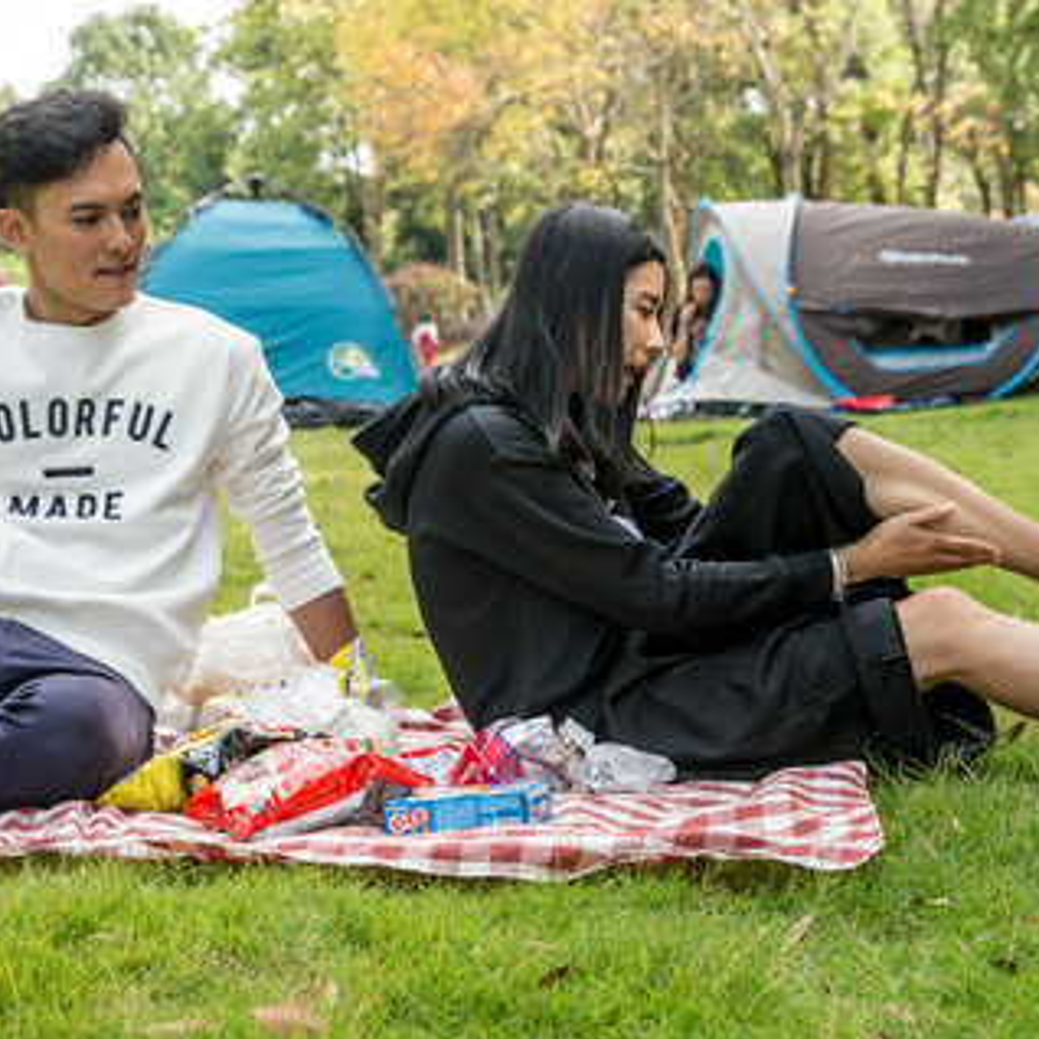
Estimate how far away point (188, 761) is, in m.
2.854
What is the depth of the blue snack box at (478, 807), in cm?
261.9
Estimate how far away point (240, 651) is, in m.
3.660
